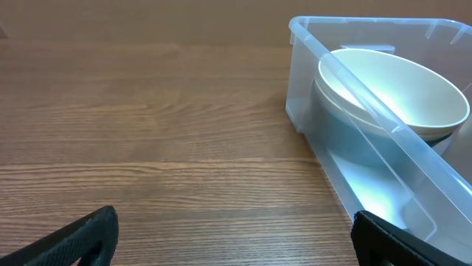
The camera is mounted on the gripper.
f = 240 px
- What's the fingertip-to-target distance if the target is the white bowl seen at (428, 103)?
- roughly 34.2 centimetres
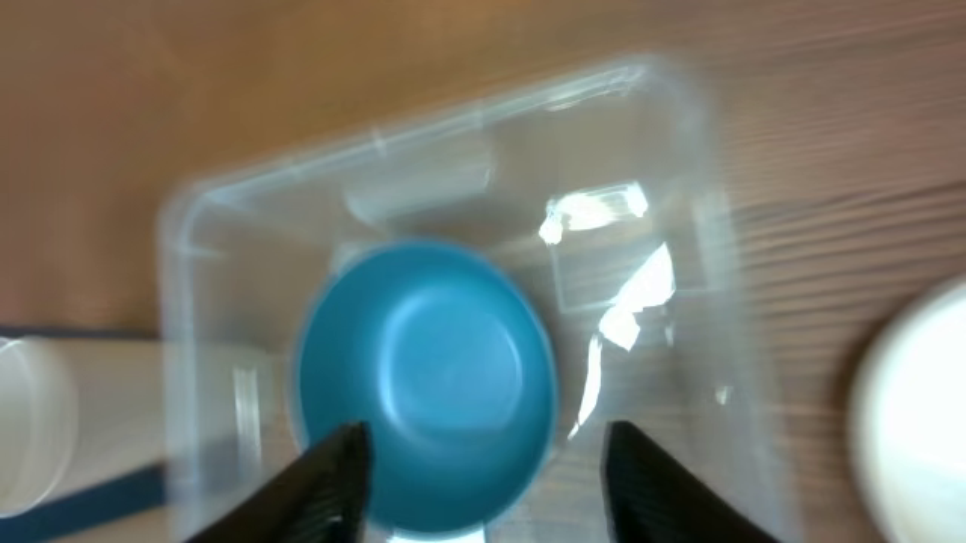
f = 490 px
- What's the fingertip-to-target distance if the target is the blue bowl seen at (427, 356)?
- roughly 24.7 centimetres
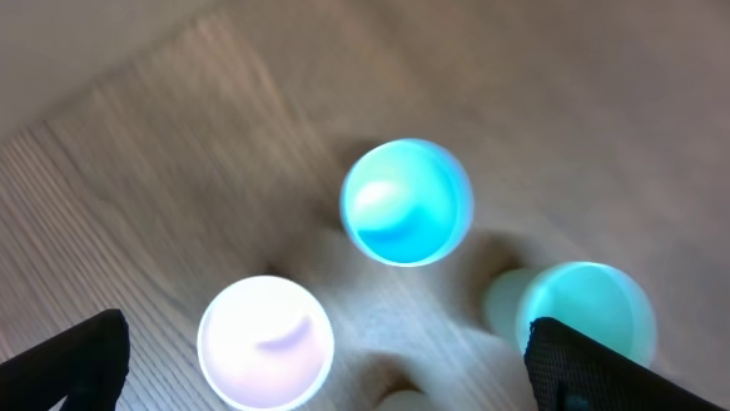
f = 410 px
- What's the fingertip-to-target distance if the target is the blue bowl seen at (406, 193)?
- roughly 24.3 centimetres
